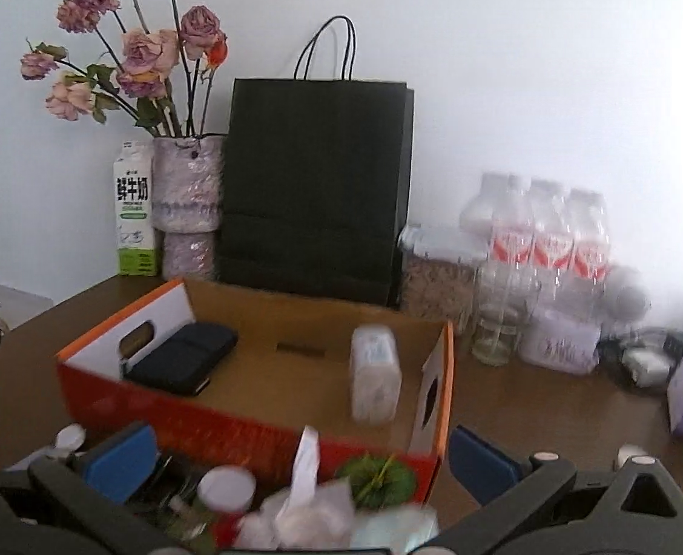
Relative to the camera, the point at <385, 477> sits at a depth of 0.28 m.
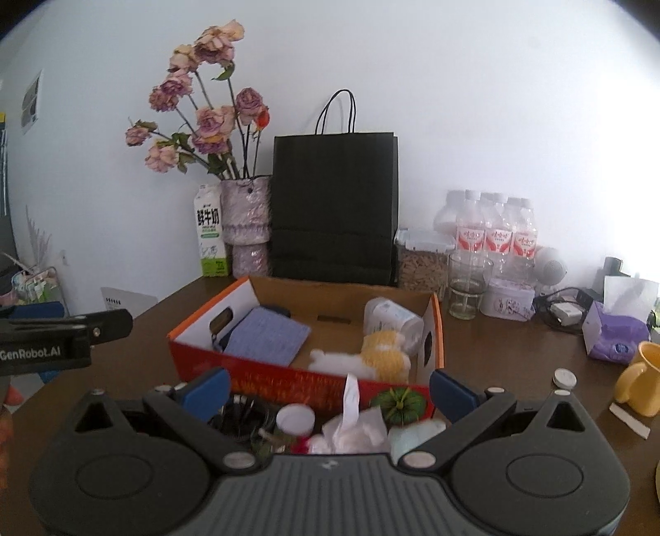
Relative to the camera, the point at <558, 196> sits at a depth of 0.51 m.
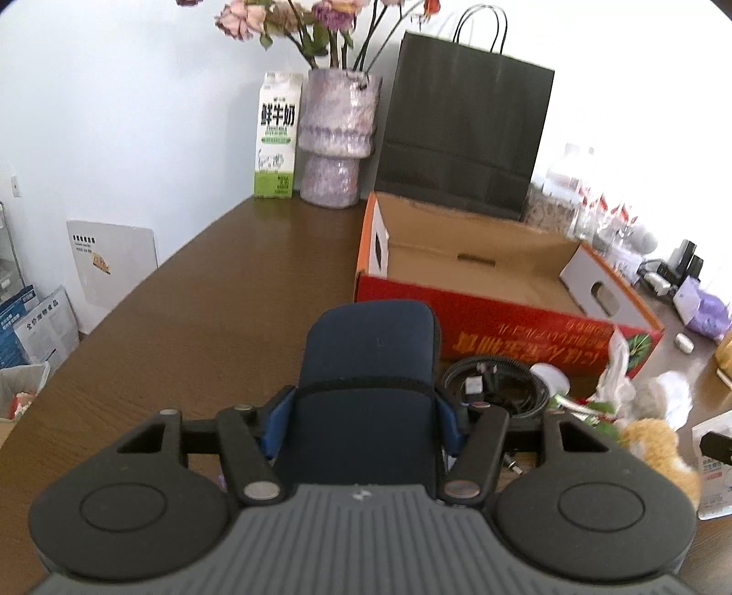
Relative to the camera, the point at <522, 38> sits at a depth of 0.44 m.
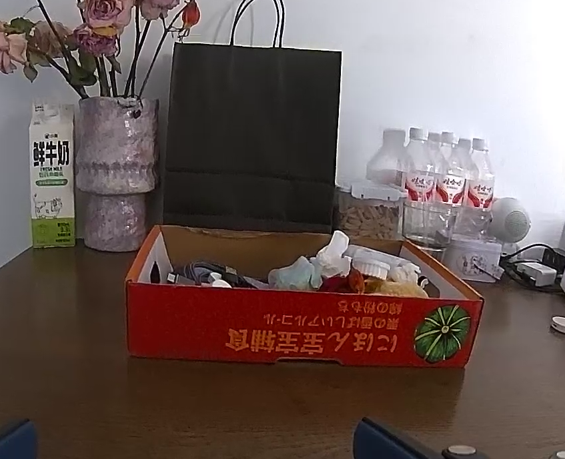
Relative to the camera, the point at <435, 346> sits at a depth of 0.45 m.
